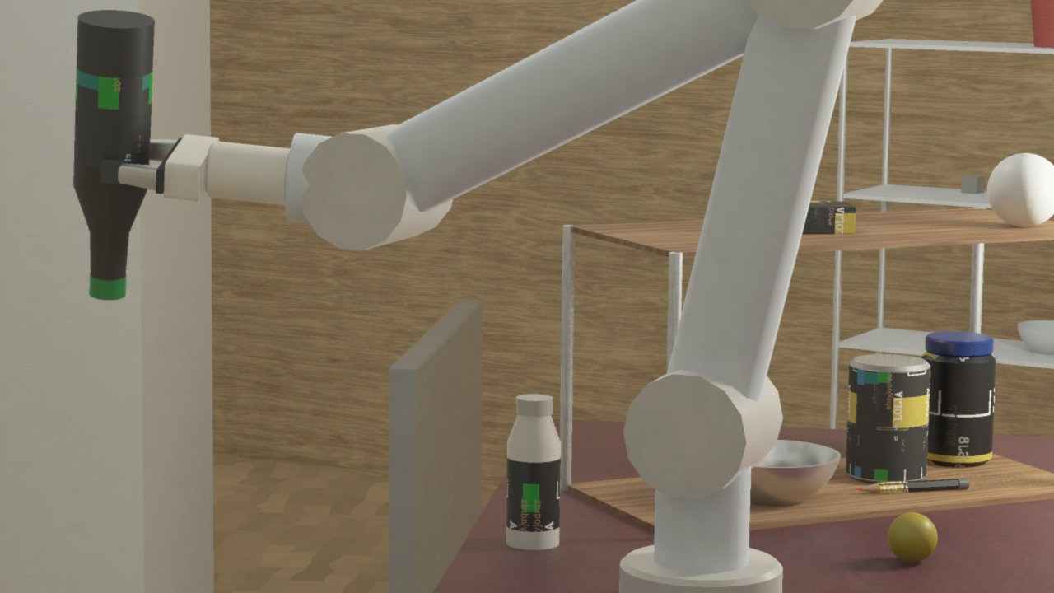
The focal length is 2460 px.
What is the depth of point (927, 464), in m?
2.335
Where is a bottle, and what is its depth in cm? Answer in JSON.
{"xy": [111, 134], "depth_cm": 194.1}
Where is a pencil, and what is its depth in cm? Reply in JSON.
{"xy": [917, 486], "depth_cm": 221.1}
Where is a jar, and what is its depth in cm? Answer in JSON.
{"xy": [960, 398], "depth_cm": 230.6}
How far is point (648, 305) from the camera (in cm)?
492.2
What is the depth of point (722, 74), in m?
4.779
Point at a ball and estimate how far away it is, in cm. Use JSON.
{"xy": [912, 537], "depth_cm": 196.6}
